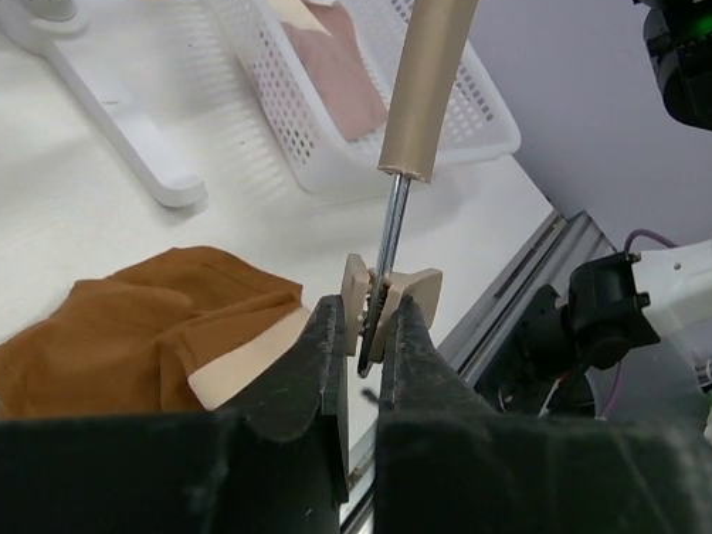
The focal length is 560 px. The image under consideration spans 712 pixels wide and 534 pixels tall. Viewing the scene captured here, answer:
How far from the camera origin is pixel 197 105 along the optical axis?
1.614 ft

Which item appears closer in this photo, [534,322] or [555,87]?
[534,322]

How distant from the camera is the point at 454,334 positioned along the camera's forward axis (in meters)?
0.545

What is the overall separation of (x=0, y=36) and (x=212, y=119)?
0.160 m

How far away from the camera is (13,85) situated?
1.333ft

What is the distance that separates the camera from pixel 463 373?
533 mm

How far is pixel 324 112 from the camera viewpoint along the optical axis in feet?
1.389

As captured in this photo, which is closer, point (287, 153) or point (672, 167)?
point (287, 153)

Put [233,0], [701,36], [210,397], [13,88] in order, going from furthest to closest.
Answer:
[233,0]
[13,88]
[210,397]
[701,36]

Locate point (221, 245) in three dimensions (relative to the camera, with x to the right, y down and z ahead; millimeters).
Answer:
(-105, -17, 444)

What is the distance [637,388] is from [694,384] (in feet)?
0.513

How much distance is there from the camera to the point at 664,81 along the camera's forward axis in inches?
10.97

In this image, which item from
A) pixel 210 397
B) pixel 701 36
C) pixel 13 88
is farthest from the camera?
pixel 13 88

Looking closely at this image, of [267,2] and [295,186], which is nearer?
[267,2]

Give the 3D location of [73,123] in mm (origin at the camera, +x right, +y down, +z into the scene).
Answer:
(-209, -106, 419)

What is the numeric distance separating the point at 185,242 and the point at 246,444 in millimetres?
406

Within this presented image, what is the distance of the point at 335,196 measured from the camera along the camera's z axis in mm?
535

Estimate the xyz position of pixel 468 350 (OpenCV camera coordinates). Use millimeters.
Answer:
(112, 83, 547)

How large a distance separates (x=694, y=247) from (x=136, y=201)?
45.3 centimetres

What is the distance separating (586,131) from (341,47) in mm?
361

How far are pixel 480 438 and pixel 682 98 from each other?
0.314 metres

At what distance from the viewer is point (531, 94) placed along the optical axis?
2.481ft

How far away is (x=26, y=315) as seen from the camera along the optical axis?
34.8 centimetres
